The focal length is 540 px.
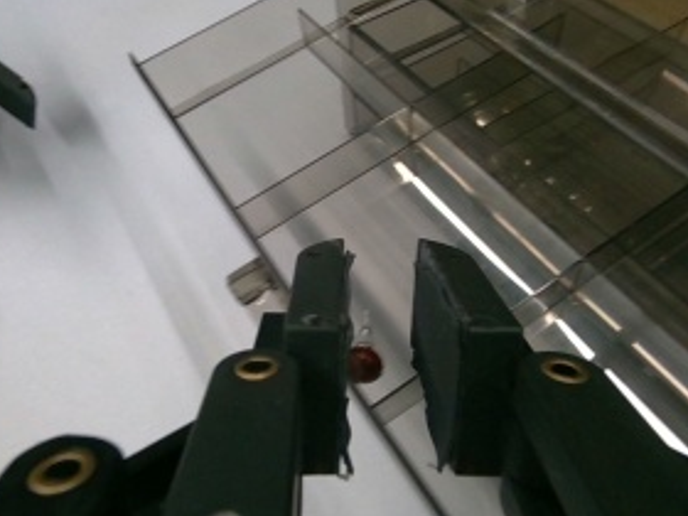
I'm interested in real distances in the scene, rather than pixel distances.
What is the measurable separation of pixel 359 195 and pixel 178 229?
0.298 ft

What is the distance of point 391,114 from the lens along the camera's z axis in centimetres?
23.3

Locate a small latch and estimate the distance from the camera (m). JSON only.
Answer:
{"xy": [249, 281], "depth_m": 0.145}

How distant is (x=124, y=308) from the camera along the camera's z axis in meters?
0.24

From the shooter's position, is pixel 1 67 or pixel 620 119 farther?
pixel 1 67

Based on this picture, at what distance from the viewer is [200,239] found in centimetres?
25.5

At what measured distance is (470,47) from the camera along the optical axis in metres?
0.17

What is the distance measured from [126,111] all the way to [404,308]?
210 mm

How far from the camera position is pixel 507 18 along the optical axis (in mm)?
161

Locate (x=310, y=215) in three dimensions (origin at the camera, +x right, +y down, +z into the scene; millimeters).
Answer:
(-16, -21, 257)

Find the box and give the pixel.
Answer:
[541, 158]

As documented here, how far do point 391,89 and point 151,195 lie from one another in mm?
136

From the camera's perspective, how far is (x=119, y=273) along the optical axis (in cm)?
24.8

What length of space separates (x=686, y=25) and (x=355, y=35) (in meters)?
0.14

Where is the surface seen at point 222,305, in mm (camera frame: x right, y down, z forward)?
(-54, 21, 233)

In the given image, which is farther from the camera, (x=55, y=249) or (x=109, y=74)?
(x=109, y=74)

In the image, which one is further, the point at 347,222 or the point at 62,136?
the point at 62,136

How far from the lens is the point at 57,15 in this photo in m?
0.38

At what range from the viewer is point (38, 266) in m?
0.26
